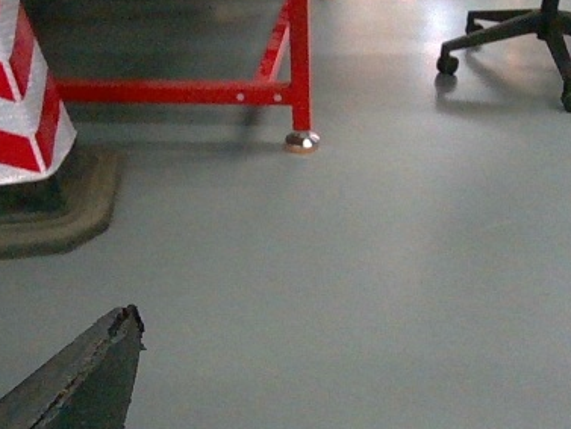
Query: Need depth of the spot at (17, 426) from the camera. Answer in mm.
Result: It's about 76 mm away.
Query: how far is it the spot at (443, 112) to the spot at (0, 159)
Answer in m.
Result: approx 1.018 m
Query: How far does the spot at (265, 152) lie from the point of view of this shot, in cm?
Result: 137.8 cm from the camera.
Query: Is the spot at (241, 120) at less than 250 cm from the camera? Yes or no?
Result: yes
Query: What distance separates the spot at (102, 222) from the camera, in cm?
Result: About 112.9 cm from the camera.
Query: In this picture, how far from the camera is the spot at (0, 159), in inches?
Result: 42.2 in.
